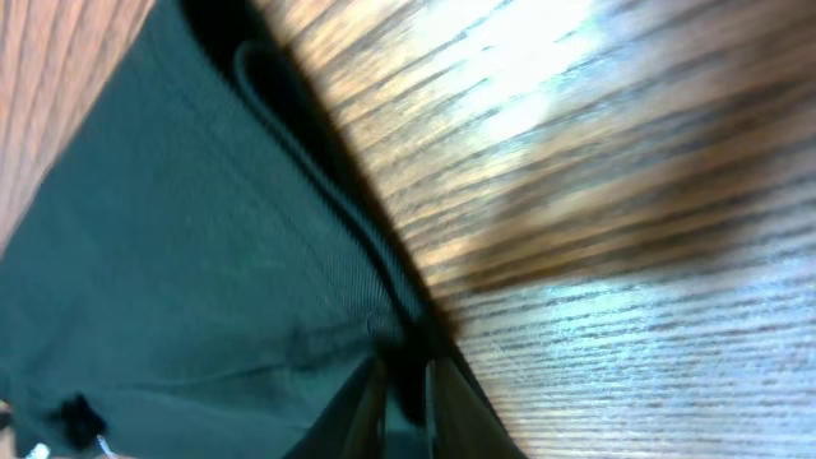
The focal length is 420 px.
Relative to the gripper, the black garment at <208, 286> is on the left.
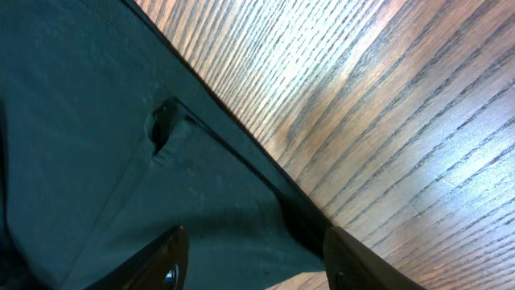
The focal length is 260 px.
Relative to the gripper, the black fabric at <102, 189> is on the left.
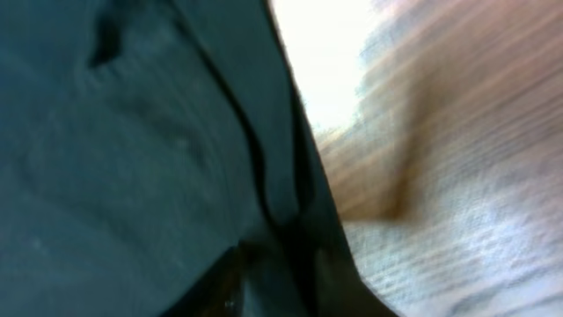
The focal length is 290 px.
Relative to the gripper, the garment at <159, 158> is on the left.
